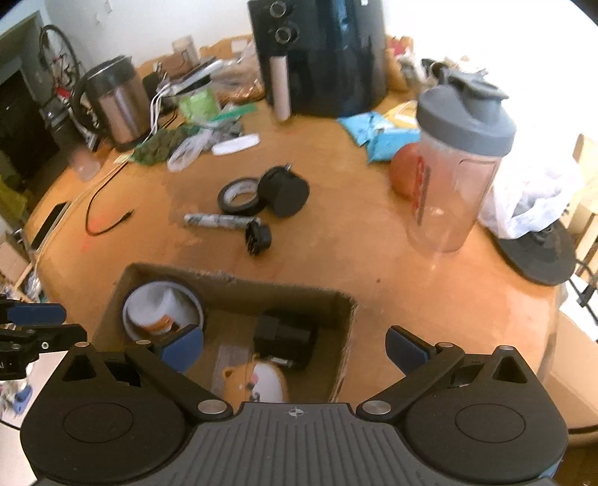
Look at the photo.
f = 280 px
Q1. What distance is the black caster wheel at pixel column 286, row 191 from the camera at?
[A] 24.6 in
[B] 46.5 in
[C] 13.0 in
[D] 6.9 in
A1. [C] 13.0 in

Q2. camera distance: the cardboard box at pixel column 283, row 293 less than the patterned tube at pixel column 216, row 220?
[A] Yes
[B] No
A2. [A] Yes

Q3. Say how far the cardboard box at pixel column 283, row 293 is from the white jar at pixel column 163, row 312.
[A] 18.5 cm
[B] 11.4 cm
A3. [B] 11.4 cm

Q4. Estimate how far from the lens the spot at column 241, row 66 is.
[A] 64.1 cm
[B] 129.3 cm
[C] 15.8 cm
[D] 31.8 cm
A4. [A] 64.1 cm

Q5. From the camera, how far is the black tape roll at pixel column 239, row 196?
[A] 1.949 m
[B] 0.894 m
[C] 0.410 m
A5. [C] 0.410 m

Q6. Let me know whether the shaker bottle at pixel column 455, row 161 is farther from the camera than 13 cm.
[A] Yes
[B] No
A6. [A] Yes

